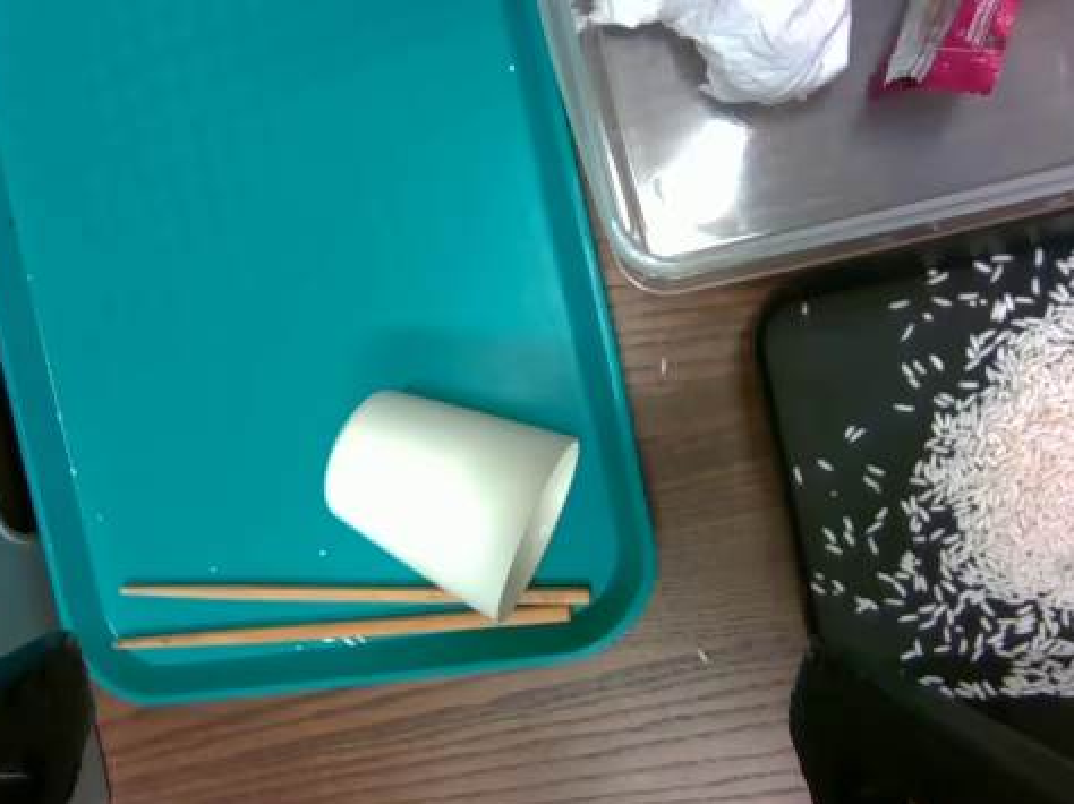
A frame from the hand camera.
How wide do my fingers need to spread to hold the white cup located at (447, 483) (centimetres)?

Close to 6.6 centimetres.

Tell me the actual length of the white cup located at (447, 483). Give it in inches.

close to 3.9 inches

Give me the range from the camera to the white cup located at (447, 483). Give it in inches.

I'd say 10.7 inches.

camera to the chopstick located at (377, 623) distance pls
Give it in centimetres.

Estimated at 34.5 centimetres.

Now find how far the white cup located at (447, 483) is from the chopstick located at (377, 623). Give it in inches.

The distance is about 4.3 inches.

